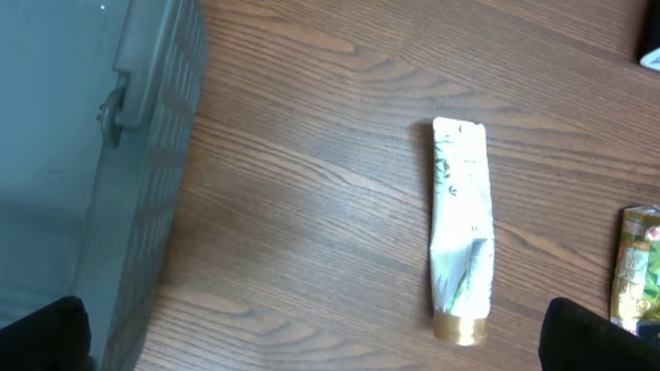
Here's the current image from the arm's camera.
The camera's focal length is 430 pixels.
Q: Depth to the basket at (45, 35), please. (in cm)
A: 40.5
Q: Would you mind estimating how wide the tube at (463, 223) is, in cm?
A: 5.5
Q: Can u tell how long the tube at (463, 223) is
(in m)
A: 0.211
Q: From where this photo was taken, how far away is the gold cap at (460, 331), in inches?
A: 15.4
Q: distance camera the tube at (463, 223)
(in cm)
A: 40.1
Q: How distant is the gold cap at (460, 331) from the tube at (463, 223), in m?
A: 0.099
